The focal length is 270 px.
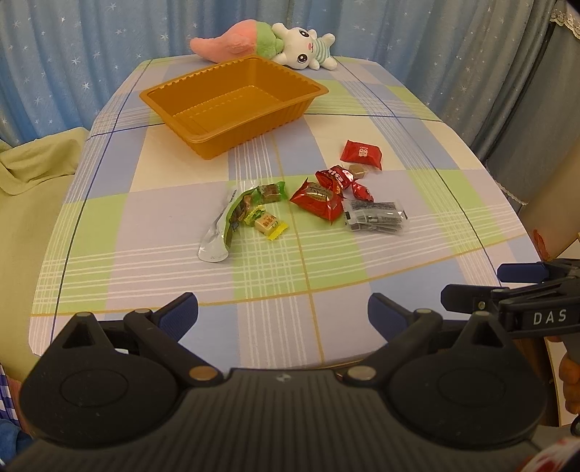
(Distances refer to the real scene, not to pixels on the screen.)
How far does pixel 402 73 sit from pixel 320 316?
3.685ft

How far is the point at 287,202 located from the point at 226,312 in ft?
0.54

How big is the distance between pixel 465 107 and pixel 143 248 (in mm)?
1538

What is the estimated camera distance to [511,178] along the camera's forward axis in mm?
1014

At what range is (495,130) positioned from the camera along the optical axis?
1.05 metres

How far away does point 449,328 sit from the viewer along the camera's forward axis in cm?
8.0

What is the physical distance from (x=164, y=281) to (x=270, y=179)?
0.20 m

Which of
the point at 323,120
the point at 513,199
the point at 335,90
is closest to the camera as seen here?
the point at 323,120

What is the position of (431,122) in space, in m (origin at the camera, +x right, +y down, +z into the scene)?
(0.365, -0.266, 0.555)

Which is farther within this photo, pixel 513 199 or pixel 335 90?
pixel 513 199

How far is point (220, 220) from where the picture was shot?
0.30 metres

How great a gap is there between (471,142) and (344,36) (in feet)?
3.16

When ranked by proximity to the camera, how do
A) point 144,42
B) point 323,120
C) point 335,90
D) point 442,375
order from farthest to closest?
point 144,42 → point 335,90 → point 323,120 → point 442,375

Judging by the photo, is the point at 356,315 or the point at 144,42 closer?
the point at 356,315

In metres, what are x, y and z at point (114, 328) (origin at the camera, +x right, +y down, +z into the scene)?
(-0.064, 0.037, 0.082)

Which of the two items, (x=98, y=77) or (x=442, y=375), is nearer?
(x=442, y=375)

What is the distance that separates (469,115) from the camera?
3.603ft

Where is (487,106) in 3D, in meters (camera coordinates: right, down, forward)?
(1.055, -0.641, 0.989)

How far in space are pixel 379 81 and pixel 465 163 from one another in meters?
0.36

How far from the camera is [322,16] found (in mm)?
722

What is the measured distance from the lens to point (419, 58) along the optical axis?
85.7 cm

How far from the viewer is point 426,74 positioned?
879mm

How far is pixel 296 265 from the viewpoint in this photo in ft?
0.99
